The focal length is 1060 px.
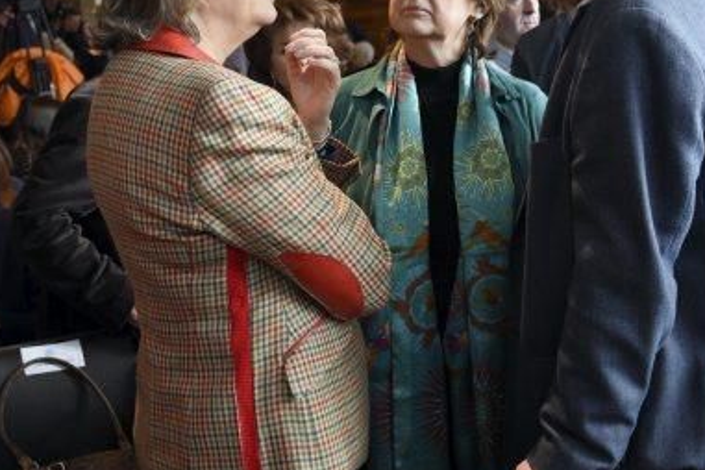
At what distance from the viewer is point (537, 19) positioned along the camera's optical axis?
413cm

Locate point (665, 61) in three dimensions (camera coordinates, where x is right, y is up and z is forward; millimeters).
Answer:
(360, 199, 1196)

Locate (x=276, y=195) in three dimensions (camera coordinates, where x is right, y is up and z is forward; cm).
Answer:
(-9, 5, 132)

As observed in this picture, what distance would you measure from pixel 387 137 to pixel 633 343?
0.64 metres

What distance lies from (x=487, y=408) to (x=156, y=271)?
594 mm

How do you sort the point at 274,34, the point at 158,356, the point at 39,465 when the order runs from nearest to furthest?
1. the point at 158,356
2. the point at 39,465
3. the point at 274,34

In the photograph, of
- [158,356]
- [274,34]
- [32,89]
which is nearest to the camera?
[158,356]

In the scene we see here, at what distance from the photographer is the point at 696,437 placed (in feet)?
4.34

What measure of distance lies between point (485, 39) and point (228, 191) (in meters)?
0.71

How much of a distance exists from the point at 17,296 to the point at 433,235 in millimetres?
1294

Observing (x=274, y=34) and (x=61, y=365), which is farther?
(x=274, y=34)

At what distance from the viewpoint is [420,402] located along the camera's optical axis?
1709mm

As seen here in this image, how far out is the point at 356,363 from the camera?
1.53 meters

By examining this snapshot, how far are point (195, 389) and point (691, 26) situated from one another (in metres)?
0.77

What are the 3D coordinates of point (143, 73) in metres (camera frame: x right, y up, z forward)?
(-0.27, 0.21, 1.38)

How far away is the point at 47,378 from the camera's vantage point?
2.13 meters

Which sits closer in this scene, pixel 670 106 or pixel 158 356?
pixel 670 106

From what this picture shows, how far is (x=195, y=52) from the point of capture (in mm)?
1393

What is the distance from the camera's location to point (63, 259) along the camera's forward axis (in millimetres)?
2085

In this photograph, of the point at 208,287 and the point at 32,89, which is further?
the point at 32,89

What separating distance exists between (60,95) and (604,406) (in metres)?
3.25

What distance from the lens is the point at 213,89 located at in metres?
1.30

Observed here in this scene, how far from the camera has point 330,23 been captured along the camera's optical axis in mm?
2970
